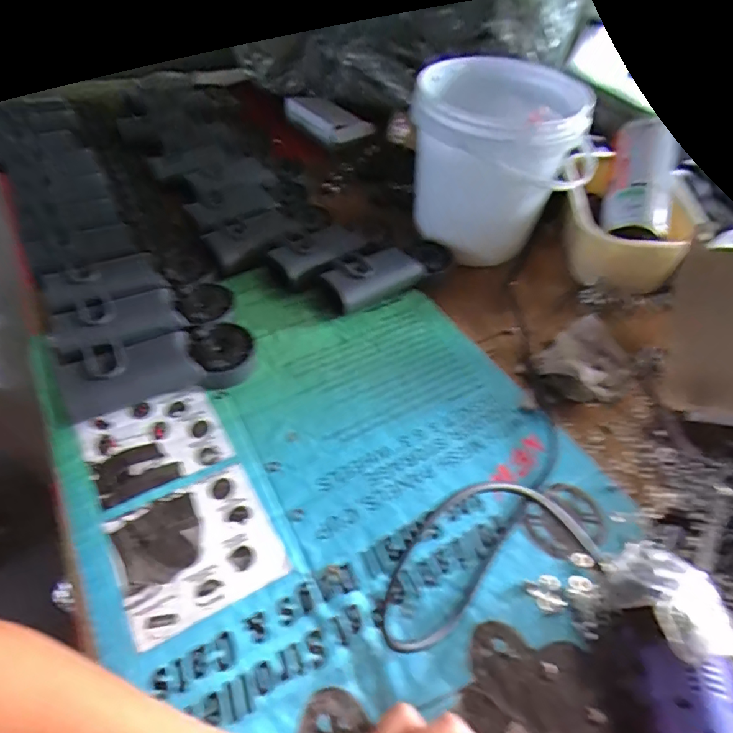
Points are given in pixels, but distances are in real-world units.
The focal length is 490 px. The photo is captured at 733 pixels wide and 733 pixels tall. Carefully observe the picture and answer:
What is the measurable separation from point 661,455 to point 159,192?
660 millimetres

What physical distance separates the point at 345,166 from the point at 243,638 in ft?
2.051

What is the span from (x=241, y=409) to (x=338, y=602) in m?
0.186

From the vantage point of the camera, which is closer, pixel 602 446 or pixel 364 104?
pixel 602 446

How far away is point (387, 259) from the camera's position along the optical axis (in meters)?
0.536

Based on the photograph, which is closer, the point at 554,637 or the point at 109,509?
the point at 554,637

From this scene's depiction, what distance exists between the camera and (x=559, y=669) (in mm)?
311

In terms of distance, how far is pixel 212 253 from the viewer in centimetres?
53.1

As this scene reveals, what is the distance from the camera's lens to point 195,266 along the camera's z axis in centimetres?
52.8

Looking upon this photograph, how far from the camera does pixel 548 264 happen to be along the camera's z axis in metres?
0.610

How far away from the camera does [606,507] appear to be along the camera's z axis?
392 millimetres

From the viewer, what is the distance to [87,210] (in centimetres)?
57.2

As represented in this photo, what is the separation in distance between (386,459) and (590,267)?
1.096ft

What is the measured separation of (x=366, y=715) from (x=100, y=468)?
0.871 ft

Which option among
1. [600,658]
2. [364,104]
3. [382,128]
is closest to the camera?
[600,658]

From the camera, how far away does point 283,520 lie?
371 millimetres

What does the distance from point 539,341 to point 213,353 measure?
32.5cm

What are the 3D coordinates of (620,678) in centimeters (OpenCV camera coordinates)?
(16.0, 19.7, 30.9)

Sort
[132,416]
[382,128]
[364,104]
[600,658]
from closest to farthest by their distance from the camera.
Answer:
[600,658] → [132,416] → [382,128] → [364,104]

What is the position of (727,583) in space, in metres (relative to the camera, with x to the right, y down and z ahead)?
(0.260, 0.157, 0.353)

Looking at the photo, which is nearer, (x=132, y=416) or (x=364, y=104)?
(x=132, y=416)

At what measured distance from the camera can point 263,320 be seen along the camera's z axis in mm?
507

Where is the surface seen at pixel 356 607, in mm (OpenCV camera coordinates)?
(-7, 164, 331)
